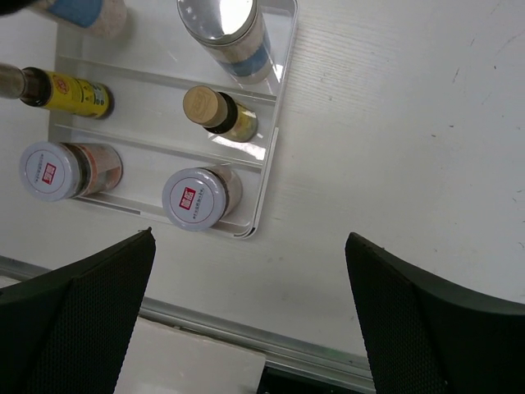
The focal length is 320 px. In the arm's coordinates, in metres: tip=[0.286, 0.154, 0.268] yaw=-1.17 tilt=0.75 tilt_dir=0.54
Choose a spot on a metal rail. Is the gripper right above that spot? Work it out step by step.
Metal rail: pixel (247, 332)
Where the gripper would land: (283, 185)
Error right in the picture ≈ -0.046 m
Error up in the picture ≈ -0.205 m
Picture right, in the arm's axes = (cos(yaw), sin(yaw)) = (cos(-1.17), sin(-1.17)) = (0.390, -0.921)
Picture up, in the arm's axes = (-sin(yaw), cos(yaw)) = (0.921, 0.390)
Move = error right · picture right + error up · picture up = -0.046 · (0.390, -0.921) + (-0.205) · (0.921, 0.390) = (-0.207, -0.038) m
New position = tip + move = (0.286, 0.154) + (-0.207, -0.038) = (0.079, 0.116) m
Distance to move = √((-0.207)² + (-0.038)²) = 0.210 m
Lined up (within 0.02 m)? 0.210 ≥ 0.02, so no
